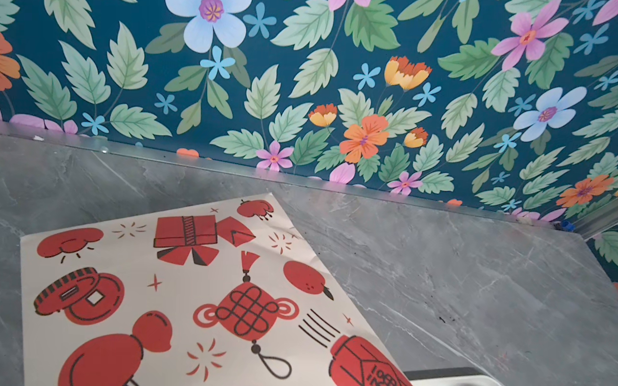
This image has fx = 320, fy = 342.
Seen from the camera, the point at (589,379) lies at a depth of 500 millimetres.
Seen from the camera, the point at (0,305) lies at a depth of 248 millimetres.
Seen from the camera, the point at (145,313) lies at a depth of 153 millimetres.
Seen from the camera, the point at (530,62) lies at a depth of 474 millimetres.
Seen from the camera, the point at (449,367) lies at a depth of 411 millimetres.
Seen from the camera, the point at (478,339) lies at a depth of 459 millimetres.
